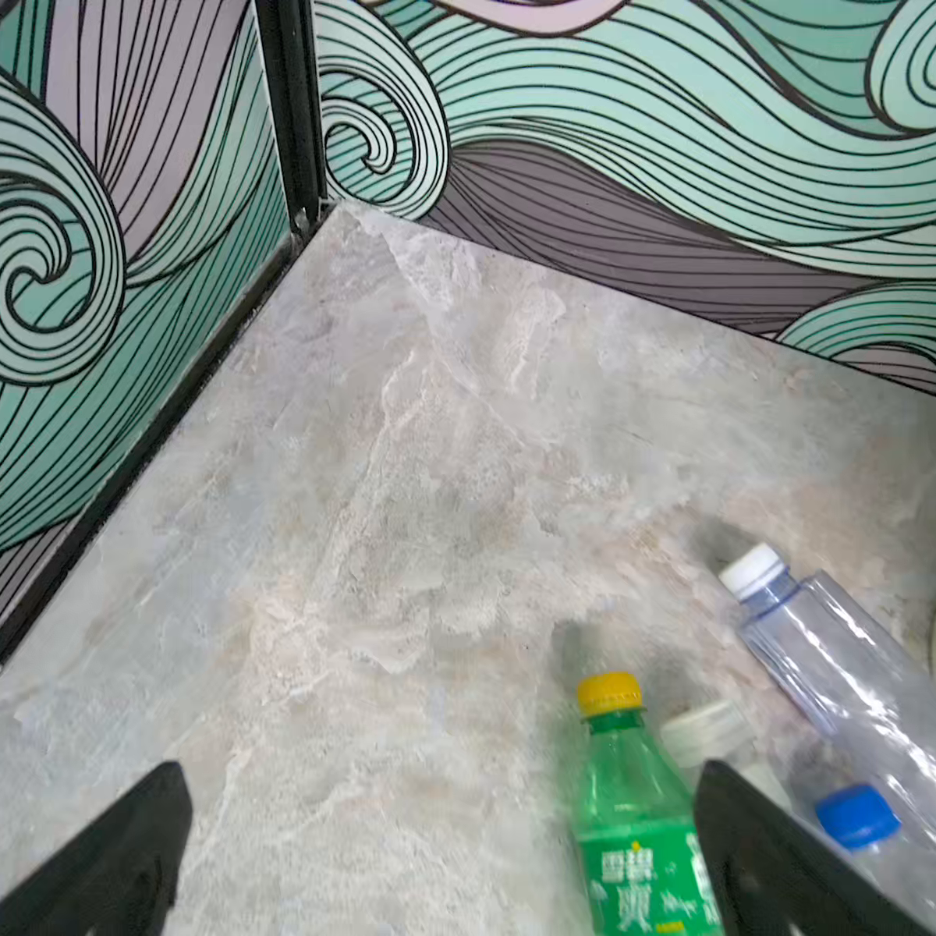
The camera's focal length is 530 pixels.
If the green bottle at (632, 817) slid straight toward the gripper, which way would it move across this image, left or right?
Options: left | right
left
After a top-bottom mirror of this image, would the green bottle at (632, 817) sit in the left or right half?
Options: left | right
right
